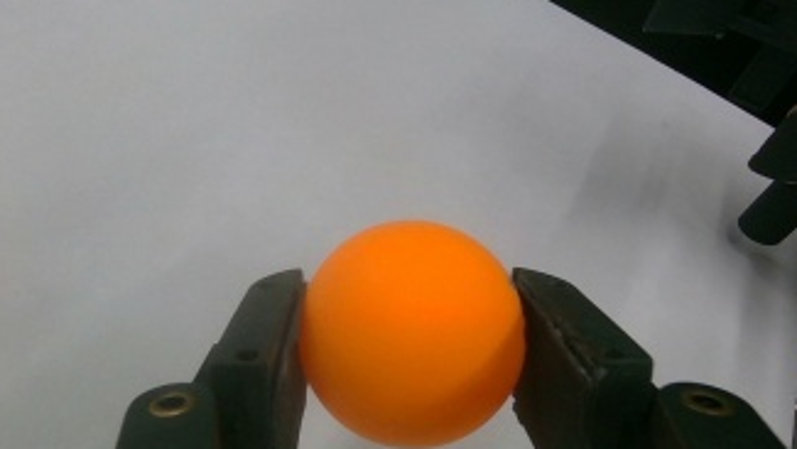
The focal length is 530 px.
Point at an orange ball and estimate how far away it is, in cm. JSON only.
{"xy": [410, 342], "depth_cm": 7.0}
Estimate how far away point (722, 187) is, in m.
0.333
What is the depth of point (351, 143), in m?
0.266
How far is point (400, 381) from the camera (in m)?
0.070
